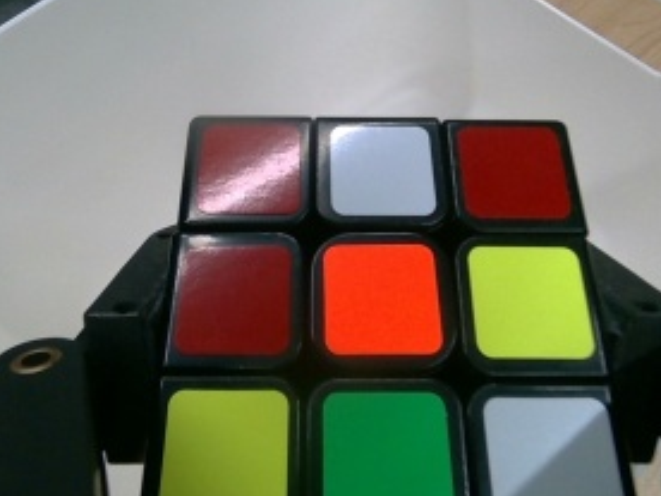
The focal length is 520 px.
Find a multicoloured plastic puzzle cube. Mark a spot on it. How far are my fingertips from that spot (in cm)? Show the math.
Where the fingertips would meet: pixel (351, 262), depth ≈ 11.4 cm
Multicoloured plastic puzzle cube: pixel (381, 324), depth ≈ 6.9 cm
Forward = object depth - fingertip depth = 6.9 - 11.4 = -4.5 cm
Right of the fingertips ≈ 0.0 cm
Down from the fingertips ≈ 0.5 cm
Distance = √(forward² + right² + down²) = √((-4.5)² + 0.0² + 0.5²) = 4.5 cm
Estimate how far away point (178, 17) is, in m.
0.185
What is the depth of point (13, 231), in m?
0.192
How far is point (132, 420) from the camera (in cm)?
7.3
